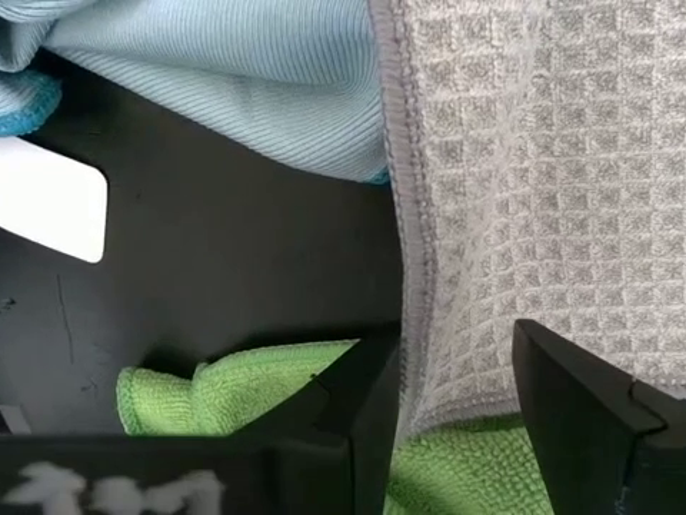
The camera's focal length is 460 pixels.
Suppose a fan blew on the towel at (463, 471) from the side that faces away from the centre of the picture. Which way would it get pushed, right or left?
left

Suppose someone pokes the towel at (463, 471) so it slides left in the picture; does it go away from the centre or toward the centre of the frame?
toward the centre

